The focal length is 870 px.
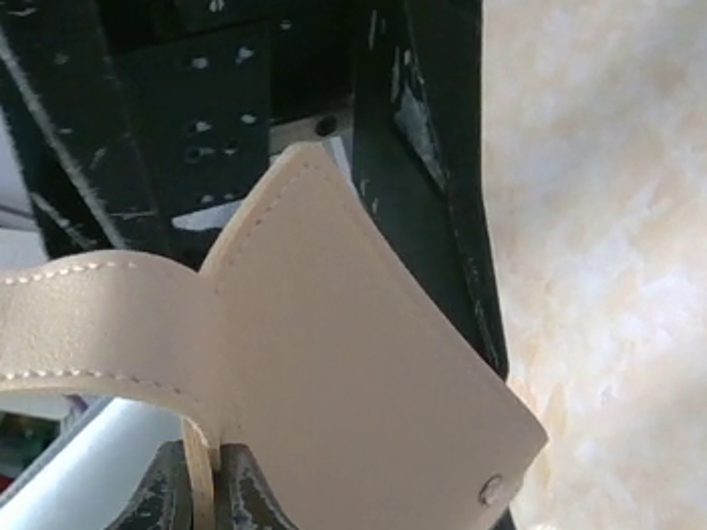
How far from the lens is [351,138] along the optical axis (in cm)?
23.1

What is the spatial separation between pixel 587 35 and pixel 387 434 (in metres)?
0.380

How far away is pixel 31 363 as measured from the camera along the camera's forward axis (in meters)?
0.108

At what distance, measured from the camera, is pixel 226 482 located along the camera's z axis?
11.8 cm

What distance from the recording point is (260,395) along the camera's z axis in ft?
0.474

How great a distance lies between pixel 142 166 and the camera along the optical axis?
0.535 ft

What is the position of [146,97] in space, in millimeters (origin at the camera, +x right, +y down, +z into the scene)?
(-46, -37, 192)

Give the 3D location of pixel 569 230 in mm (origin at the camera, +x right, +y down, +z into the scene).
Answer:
(107, -16, 464)

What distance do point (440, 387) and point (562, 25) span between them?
1.254 feet

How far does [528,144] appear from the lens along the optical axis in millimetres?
506

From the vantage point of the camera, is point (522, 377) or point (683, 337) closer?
point (683, 337)

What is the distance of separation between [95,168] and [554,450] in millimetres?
326

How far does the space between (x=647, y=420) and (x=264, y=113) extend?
0.857 feet

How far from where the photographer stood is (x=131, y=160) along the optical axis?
162 millimetres

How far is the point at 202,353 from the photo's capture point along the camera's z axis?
0.393 ft

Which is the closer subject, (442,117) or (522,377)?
(442,117)

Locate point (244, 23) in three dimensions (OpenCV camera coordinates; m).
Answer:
(-0.024, -0.052, 0.191)

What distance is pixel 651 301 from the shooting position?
1.354 ft

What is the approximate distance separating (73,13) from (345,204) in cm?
5.9

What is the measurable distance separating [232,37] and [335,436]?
0.298 feet

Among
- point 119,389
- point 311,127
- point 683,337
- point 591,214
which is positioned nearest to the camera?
point 119,389

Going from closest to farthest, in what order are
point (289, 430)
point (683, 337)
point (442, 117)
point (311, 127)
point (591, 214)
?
point (289, 430), point (442, 117), point (311, 127), point (683, 337), point (591, 214)

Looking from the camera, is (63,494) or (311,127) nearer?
(63,494)
